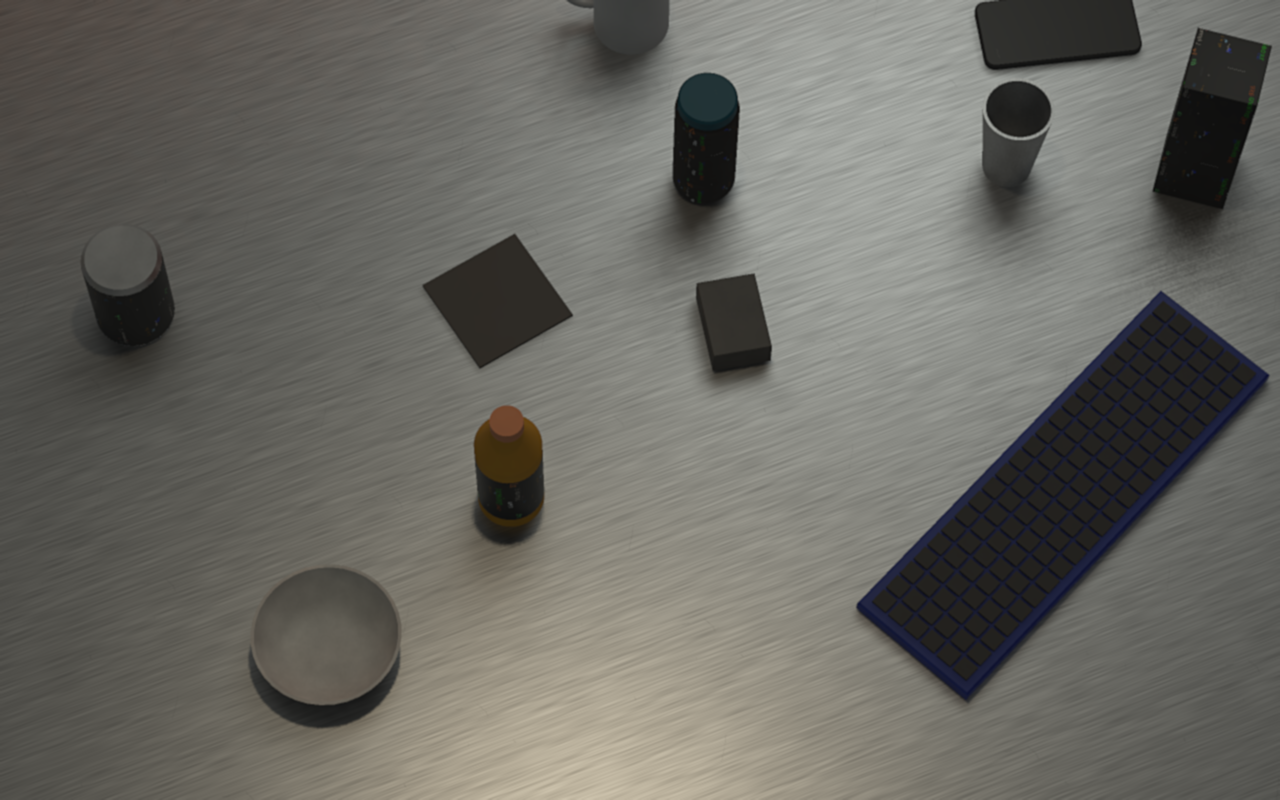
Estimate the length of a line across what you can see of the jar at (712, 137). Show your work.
True size ≈ 5.8 cm
Opposite edges: (674, 136), (737, 139)
Apparent size = √((737 − 674)² + (139 − 136)²) = 63 px
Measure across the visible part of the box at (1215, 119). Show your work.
True size ≈ 7.1 cm
Opposite edges: (1174, 107), (1249, 129)
Apparent size = √((1249 − 1174)² + (129 − 107)²) = 78 px
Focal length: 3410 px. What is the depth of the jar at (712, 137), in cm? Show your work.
Depth = focal length × true size / apparent size = 3410 × 5.8 / 63 = 313.9 cm
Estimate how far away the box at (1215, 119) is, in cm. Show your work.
Depth = focal length × true size / apparent size = 3410 × 7.1 / 78 = 310.4 cm
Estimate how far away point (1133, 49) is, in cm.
332.7
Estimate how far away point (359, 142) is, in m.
3.284
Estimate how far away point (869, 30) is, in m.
3.343
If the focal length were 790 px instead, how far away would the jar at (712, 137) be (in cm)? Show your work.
Depth = focal length × true size / apparent size = 790 × 5.8 / 63 = 72.7 cm
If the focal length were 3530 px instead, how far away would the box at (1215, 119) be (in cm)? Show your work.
Depth = focal length × true size / apparent size = 3530 × 7.1 / 78 = 321.3 cm
